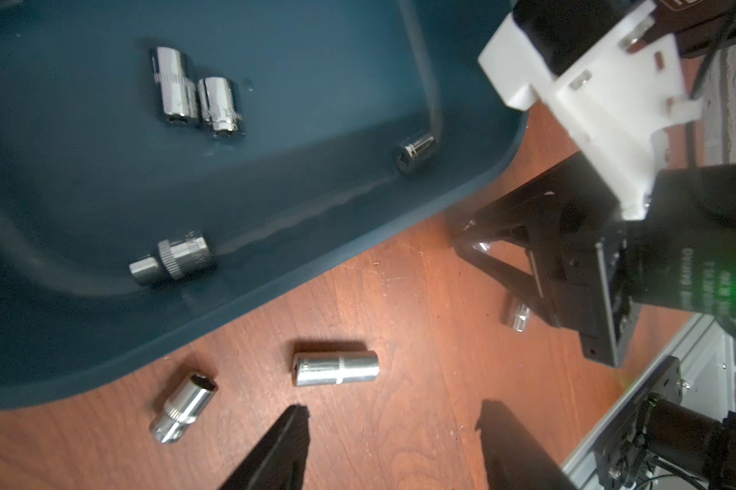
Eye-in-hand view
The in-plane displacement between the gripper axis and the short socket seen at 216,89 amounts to 0.08 m to the left and 0.09 m up.
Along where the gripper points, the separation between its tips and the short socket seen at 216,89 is 0.08 m.
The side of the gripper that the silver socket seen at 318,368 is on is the left.
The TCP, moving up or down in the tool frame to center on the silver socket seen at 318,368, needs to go 0.04 m down.
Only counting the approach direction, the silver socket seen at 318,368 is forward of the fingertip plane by 0.05 m.
